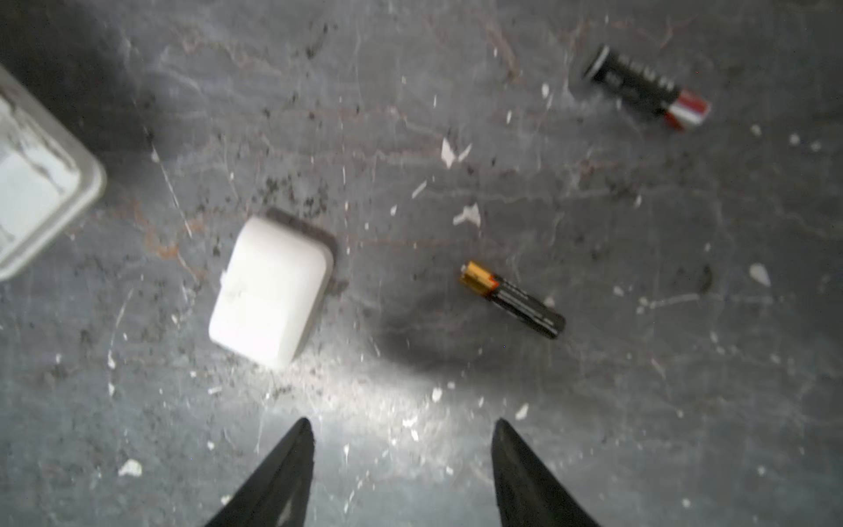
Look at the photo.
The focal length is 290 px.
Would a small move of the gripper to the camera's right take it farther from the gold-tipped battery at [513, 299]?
no
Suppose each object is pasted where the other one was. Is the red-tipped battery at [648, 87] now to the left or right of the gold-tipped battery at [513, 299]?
left
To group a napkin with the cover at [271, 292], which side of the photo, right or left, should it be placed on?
left
